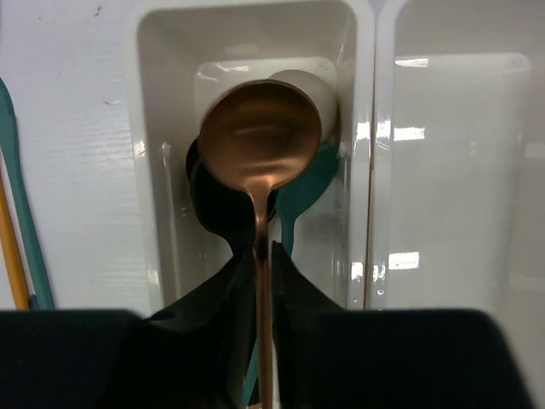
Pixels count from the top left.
**Which fits the blank to make this true, closer to or farther from: 'the teal spoon seen at (8, 123) is ___ the camera than the copper spoon seen at (261, 129)'?**
farther from

**Cutting the photo along a vertical line between the teal spoon seen at (8, 123) and the copper spoon seen at (261, 129), which half, right or left, would the copper spoon seen at (261, 129) end up in?**
right

**Suppose an object were set at the exact midpoint of the teal spoon seen at (8, 123) and the copper spoon seen at (261, 129). Would it show up right of the teal spoon seen at (8, 123) in the image?**
yes

